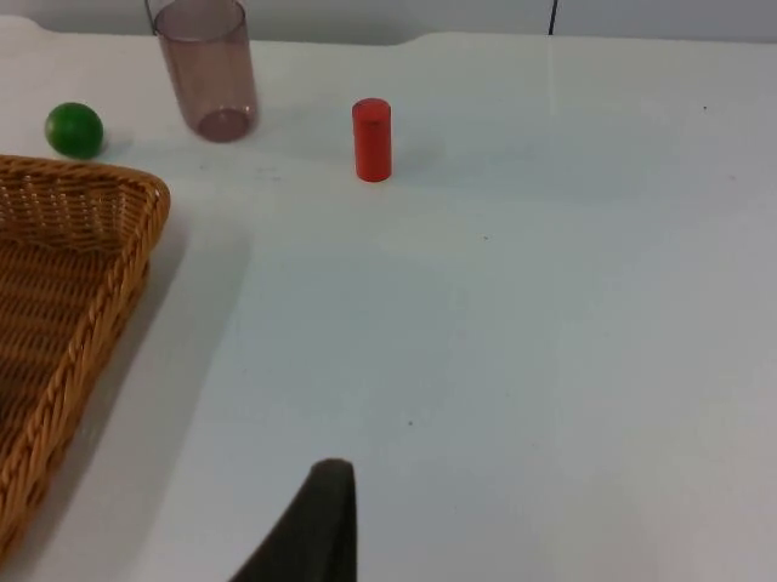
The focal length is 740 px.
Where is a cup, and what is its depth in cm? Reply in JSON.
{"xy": [200, 33], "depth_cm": 60.4}
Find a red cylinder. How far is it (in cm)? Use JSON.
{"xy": [370, 112], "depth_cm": 55.5}
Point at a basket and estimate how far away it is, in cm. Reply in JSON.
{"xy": [81, 224], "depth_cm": 52.7}
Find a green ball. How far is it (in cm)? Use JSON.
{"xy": [74, 126], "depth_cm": 59.2}
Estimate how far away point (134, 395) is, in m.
0.462
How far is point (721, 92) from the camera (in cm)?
67.4
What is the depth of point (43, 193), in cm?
51.6
